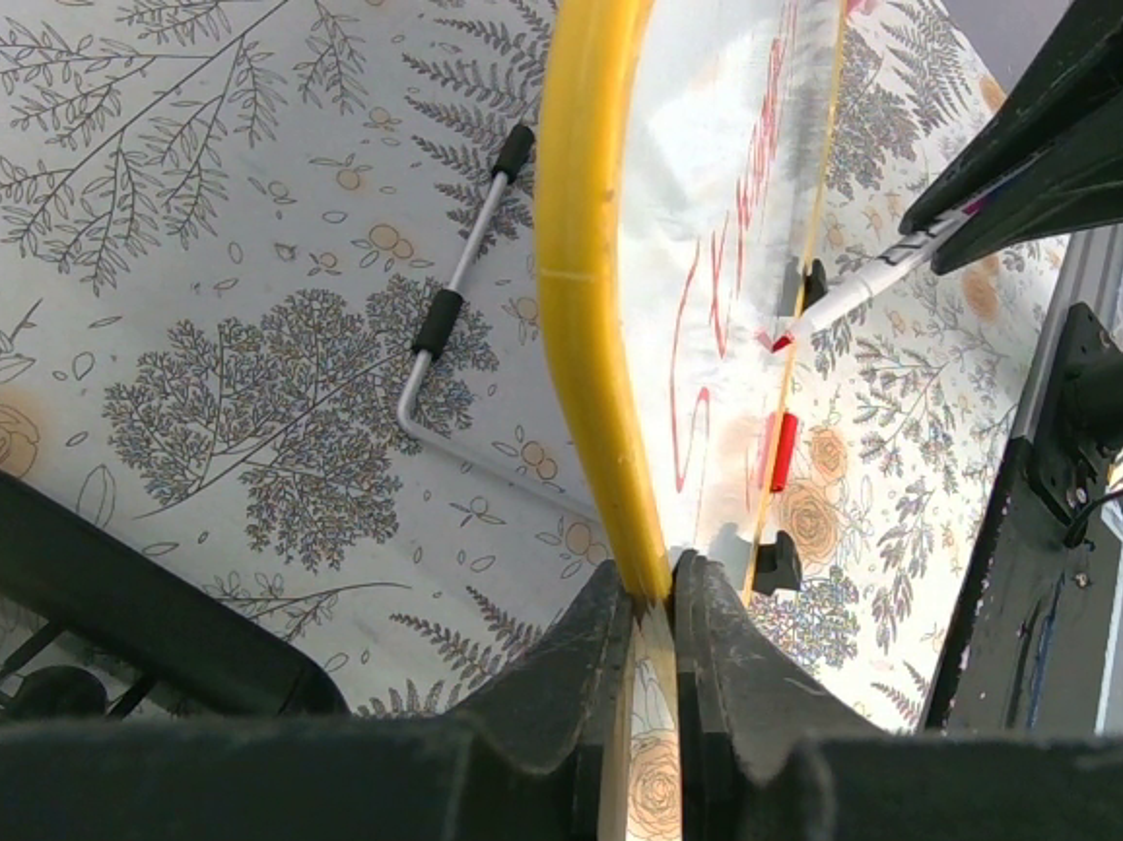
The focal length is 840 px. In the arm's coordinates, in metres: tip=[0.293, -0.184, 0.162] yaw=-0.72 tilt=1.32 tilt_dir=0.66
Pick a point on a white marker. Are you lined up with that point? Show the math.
White marker: at (916, 247)
Going straight down, the gripper lands at: (393, 680)
Offset right in the picture: about 0.102 m
Offset up in the picture: about 0.124 m
Picture right, in the arm's axes = (cos(yaw), sin(yaw)) = (cos(-0.72), sin(-0.72)) = (0.752, -0.659)
Picture up, in the arm's axes = (-sin(yaw), cos(yaw)) = (0.659, 0.752)
Move = offset right * picture right + offset up * picture up = 0.102 * (0.752, -0.659) + 0.124 * (0.659, 0.752) = (0.158, 0.026) m
Goal = tip + move = (0.293, -0.184) + (0.158, 0.026) = (0.451, -0.158) m
Length of the move = sqrt(0.158^2 + 0.026^2) = 0.160 m
Lined up (within 0.02 m)? 0.160 >= 0.02, so no
